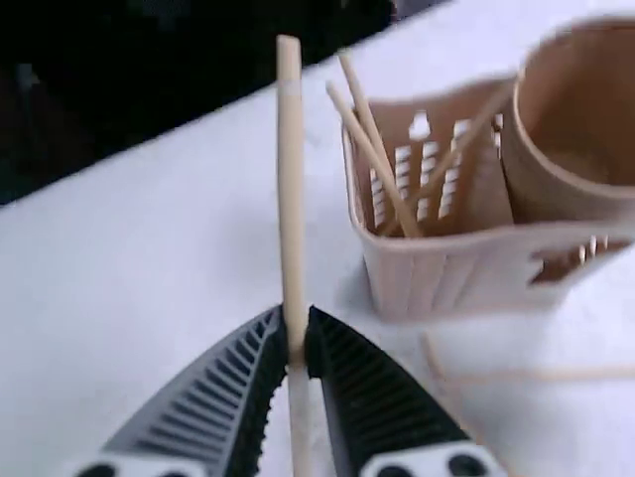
The depth gap between the cream perforated basket seen at column 436, row 268 and the farther spot at pixel column 361, row 325 is 0.103 m.
Looking through the camera, the stacked paper cups seen at column 575, row 130 are about 0.237 m away.
The estimated depth of the spot at pixel column 419, row 299 from the camera is 0.286 m.
The spot at pixel column 144, row 395 lies at roughly 0.342 m from the camera.
Of the spot at pixel column 537, row 235 and the spot at pixel column 196, row 203, the more distant from the viewpoint is the spot at pixel column 196, row 203.
The estimated depth of the spot at pixel column 611, row 203 from the camera is 0.174 m.
